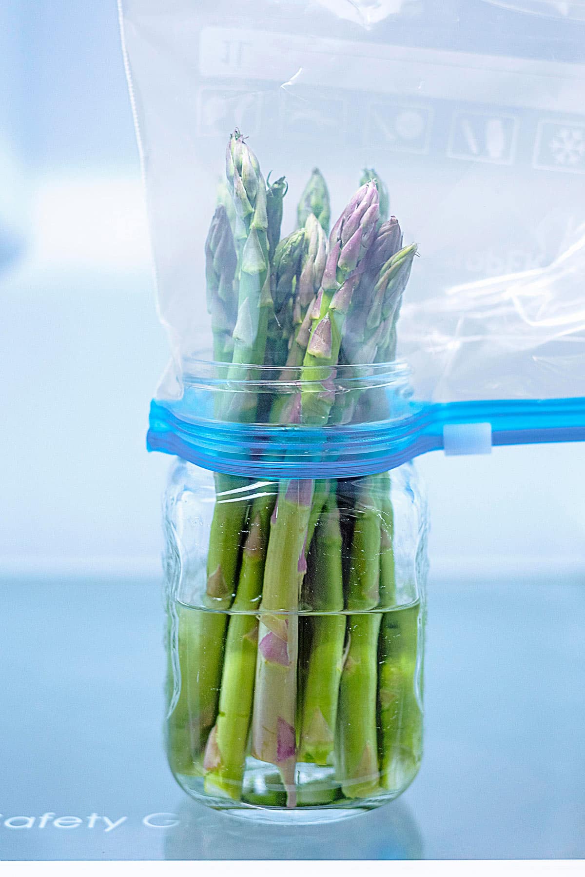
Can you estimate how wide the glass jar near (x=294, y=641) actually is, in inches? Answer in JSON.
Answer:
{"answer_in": 3.1}
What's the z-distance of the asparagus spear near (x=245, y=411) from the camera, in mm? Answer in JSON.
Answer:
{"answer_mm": 403}
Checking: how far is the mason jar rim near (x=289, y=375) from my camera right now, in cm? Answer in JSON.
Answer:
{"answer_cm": 40.2}
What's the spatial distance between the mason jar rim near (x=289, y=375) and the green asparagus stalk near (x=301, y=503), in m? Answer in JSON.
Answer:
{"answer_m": 0.041}
